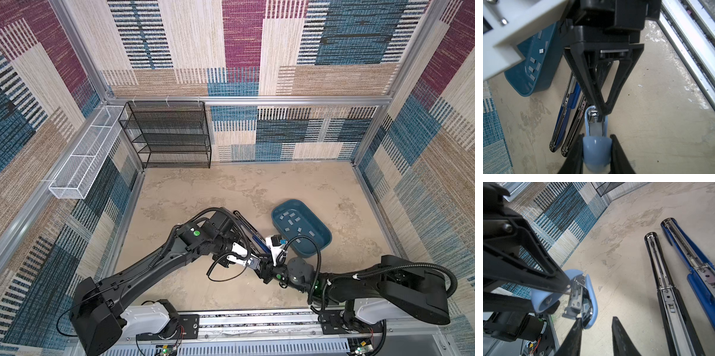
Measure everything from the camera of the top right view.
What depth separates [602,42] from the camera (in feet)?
0.24

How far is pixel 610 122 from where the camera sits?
0.803 feet

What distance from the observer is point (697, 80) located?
0.18 m

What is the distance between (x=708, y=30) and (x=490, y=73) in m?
0.29

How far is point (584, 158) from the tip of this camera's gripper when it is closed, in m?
0.03

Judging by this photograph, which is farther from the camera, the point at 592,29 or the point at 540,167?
the point at 540,167

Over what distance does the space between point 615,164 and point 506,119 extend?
0.58 meters

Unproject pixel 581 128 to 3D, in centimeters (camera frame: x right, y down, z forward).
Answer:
(-5.1, 10.8, 27.4)

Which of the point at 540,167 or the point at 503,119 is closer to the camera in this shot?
the point at 540,167

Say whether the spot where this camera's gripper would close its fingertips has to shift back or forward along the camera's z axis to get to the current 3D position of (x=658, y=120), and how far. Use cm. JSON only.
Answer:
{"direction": "forward", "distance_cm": 11.0}

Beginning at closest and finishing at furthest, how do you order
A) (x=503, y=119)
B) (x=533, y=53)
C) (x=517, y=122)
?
(x=533, y=53) → (x=517, y=122) → (x=503, y=119)

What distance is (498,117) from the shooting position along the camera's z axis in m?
0.49

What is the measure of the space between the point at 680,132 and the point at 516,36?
0.895 feet

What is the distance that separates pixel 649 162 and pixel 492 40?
0.30 metres

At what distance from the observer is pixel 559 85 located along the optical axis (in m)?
0.30

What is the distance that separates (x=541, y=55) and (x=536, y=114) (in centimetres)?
20.0

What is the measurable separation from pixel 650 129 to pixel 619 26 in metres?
0.21

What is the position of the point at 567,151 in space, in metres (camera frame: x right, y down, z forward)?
(-0.087, 0.164, 0.270)

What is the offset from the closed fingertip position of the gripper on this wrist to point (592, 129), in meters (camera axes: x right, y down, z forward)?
(-0.003, -0.005, 0.012)

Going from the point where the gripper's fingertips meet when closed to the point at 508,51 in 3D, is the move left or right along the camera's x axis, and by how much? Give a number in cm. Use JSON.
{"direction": "left", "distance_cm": 5.9}

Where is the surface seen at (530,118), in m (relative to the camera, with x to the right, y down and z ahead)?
(-0.259, 0.113, 0.366)

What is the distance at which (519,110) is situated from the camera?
1.284ft

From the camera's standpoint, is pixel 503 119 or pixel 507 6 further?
pixel 503 119

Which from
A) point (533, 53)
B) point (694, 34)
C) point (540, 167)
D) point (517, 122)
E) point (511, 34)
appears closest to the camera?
point (511, 34)

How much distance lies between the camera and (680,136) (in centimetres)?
19.4

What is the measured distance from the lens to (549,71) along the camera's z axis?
0.894 feet

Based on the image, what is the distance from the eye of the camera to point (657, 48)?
7.78 inches
